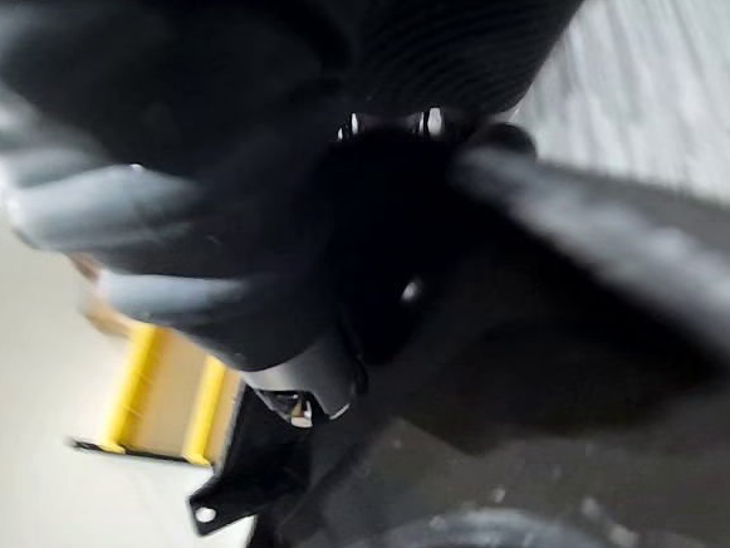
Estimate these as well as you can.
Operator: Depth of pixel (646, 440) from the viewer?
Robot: ~9.5 cm
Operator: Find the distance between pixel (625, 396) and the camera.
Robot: ~10.1 cm
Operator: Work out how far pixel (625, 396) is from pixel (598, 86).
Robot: ~116.6 cm
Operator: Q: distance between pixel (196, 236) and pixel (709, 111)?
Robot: ~98.0 cm
